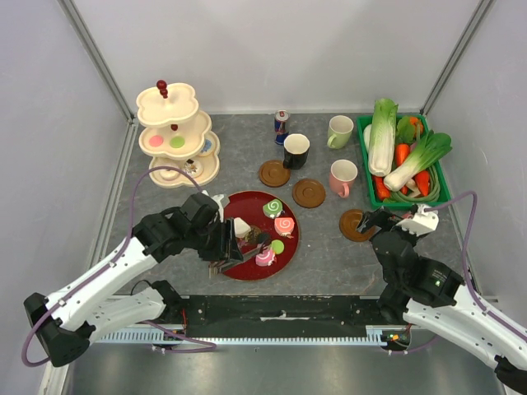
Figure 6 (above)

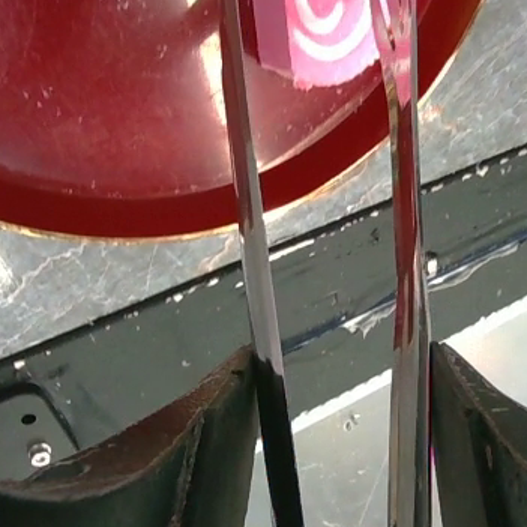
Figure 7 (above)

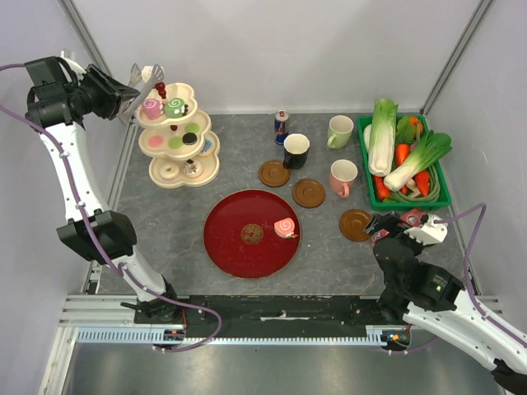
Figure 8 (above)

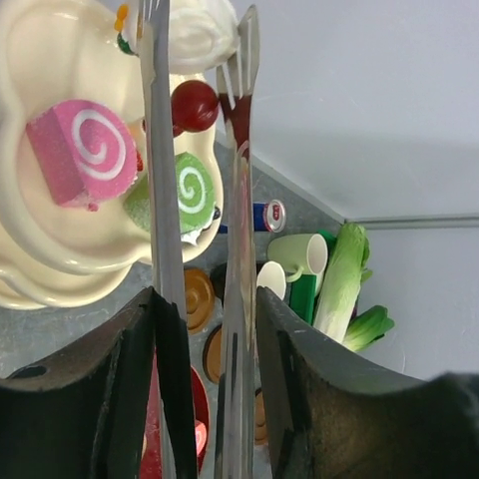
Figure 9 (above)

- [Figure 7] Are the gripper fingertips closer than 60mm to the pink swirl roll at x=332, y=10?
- no
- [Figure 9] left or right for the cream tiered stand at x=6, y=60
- The answer is left.
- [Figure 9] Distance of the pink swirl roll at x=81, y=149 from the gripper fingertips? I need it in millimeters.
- My estimate: 116mm.
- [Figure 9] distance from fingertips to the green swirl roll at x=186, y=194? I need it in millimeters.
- I'd put it at 132mm.
